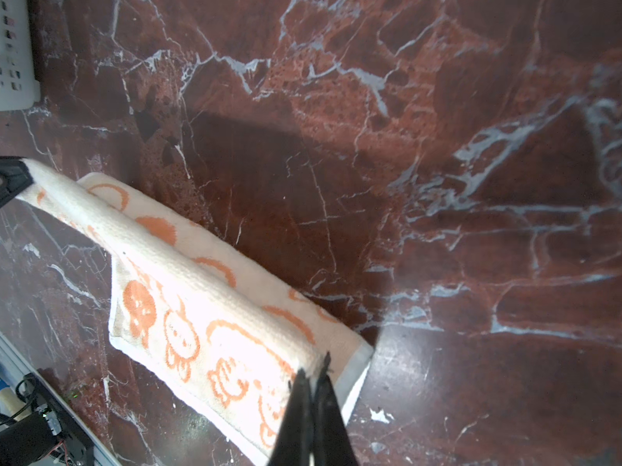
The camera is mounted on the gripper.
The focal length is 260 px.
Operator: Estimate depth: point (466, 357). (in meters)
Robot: Approx. 0.140 m.
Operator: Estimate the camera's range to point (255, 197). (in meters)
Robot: Approx. 0.181 m.
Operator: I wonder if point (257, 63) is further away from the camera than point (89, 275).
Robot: No.
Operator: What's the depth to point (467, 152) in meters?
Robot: Approx. 0.124 m.
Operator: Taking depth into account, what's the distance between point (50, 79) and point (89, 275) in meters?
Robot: Approx. 0.199 m.
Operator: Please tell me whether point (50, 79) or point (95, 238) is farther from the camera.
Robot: Point (50, 79).
